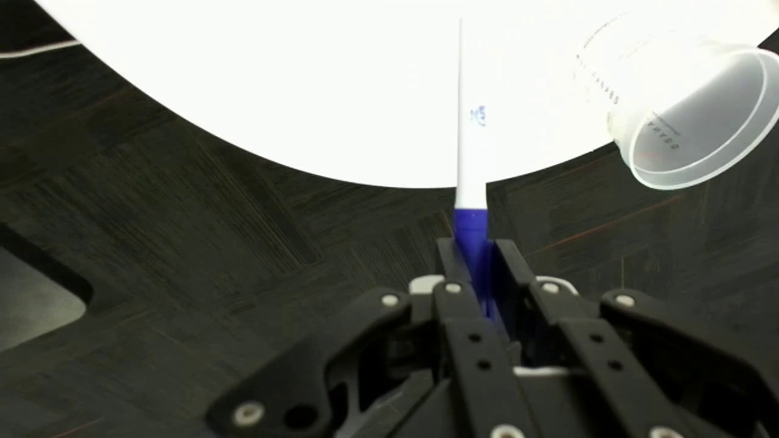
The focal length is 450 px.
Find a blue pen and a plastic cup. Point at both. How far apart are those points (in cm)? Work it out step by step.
Blue pen: pixel (471, 241), depth ≈ 15.9 cm
Plastic cup: pixel (639, 73), depth ≈ 25.8 cm
Offset across the image ≈ 14.7 cm
Depth offset = 25.8 − 15.9 = 9.9 cm
Distance = √(offset across the image² + depth offset²) = √(14.7² + 9.9²) = 17.7 cm
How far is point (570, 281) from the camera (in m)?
1.90
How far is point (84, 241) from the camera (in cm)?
129.5
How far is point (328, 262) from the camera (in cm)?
153.2
